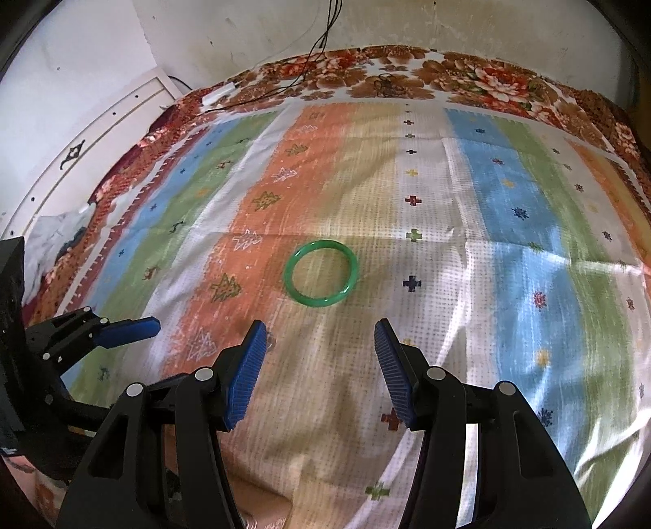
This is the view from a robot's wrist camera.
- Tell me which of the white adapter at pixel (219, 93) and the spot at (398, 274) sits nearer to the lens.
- The spot at (398, 274)
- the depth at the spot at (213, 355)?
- Approximately 21.0 centimeters
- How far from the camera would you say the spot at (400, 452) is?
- Approximately 13.2 centimeters
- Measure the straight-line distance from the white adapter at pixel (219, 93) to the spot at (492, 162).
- Approximately 92.6 centimeters
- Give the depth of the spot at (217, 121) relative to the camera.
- Approximately 59.7 centimeters
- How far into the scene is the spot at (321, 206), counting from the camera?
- Approximately 29.1 centimeters
